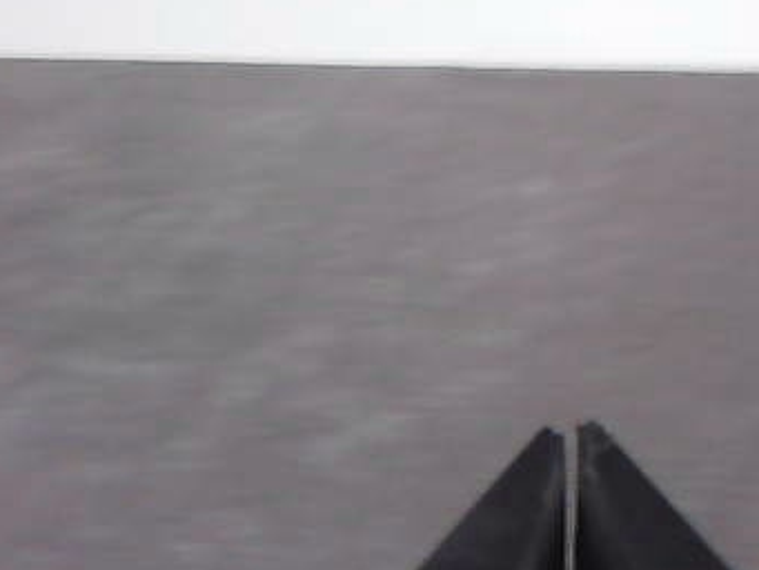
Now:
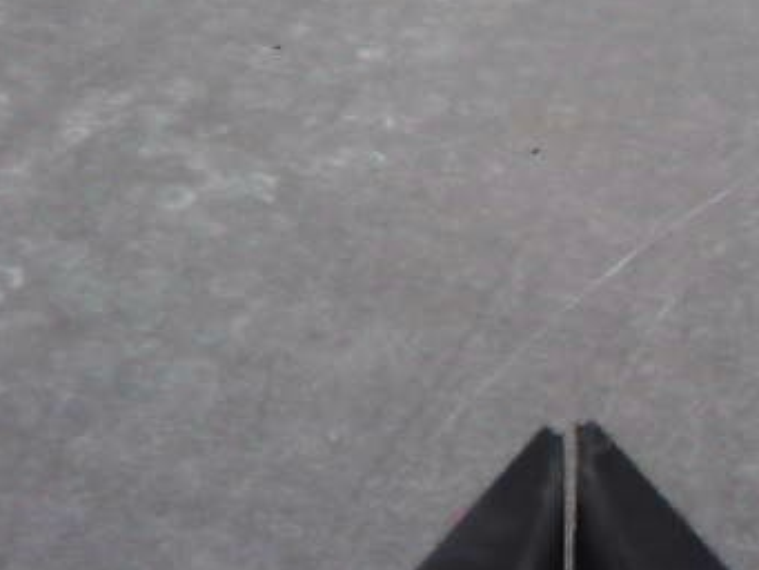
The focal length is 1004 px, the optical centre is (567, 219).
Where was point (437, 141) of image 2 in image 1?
[554, 347]
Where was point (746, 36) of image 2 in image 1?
out of view
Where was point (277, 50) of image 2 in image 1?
[403, 274]
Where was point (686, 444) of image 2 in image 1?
out of view
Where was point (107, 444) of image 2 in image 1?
out of view
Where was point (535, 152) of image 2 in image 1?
[643, 345]
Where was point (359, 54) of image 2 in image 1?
[474, 266]
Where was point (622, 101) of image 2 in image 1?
[715, 277]
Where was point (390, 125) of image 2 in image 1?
[511, 337]
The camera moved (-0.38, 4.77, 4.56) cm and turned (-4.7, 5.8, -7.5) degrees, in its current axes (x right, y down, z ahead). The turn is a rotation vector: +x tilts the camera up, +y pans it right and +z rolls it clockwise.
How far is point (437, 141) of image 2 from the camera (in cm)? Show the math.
Same point in image 1: (554, 347)
Lens distortion: small
Corrected for the turn = (554, 347) rotated by (4.7, -5.8, 7.5) degrees = (441, 255)
Shift in y = 255 - 141 = 114 px
Pixels from centre = 255 - 219 = 36 px
Depth = (focal length * move down - pixels from centre * move ahead) / shift = (1004 * 4.77 - 36 * 4.56) / 114 = (4789.08 - 164.16) / 114 = 4624.92 / 114 = 40.6 cm
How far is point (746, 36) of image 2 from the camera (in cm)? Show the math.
Same point in image 1: out of view, so can't triangulate
Depth ≈ 54.9 cm
